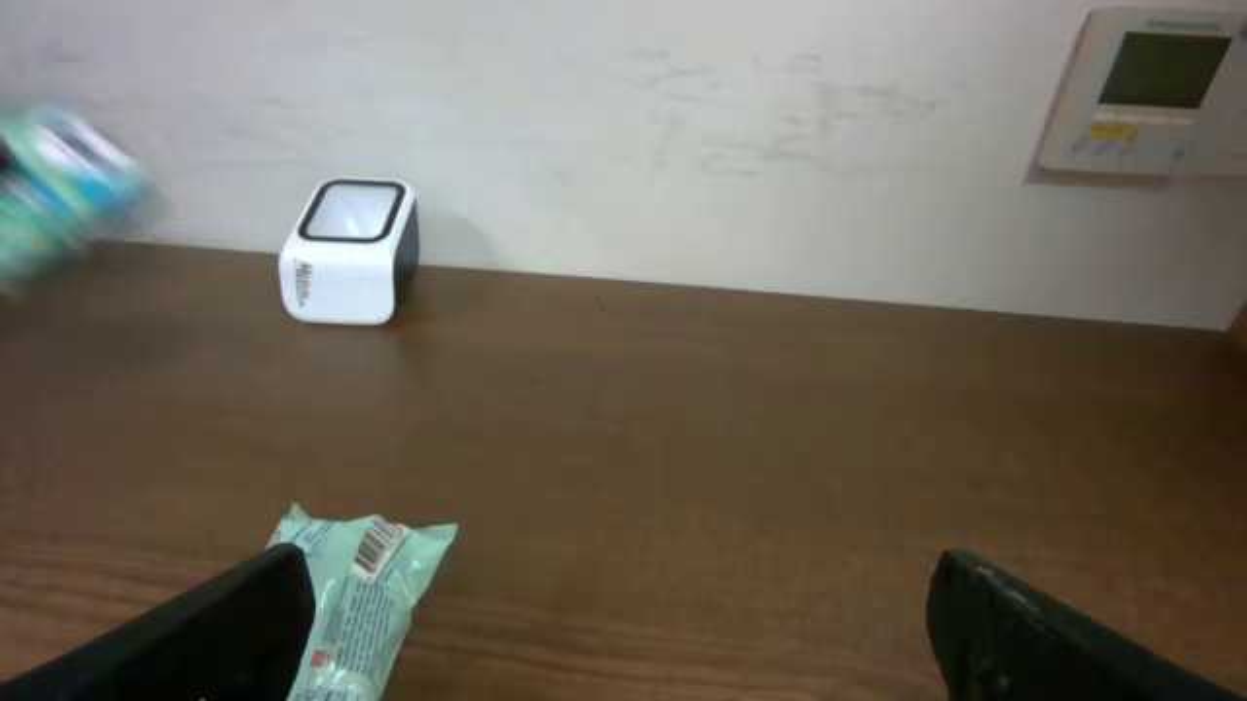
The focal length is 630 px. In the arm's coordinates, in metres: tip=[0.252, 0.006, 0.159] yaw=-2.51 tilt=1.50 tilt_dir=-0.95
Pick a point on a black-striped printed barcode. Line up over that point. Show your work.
Black-striped printed barcode: at (382, 534)
Spot straight below the gripper: below the picture
Error right in the picture ≈ -0.095 m
Error up in the picture ≈ 0.130 m
Picture right, in the arm's axes = (cos(yaw), sin(yaw)) = (cos(-2.51), sin(-2.51)) = (-0.807, -0.590)
Picture up, in the arm's axes = (-sin(yaw), cos(yaw)) = (0.590, -0.807)
Move = error right · picture right + error up · picture up = -0.095 · (-0.807, -0.590) + 0.130 · (0.590, -0.807) = (0.153, -0.049) m
Target = tip + move = (0.252, 0.006) + (0.153, -0.049) = (0.405, -0.043) m
Length of the move = √(0.153² + (-0.049)²) = 0.161 m
Lined up before the move (within 0.02 m)? 0.161 ≥ 0.02, so no
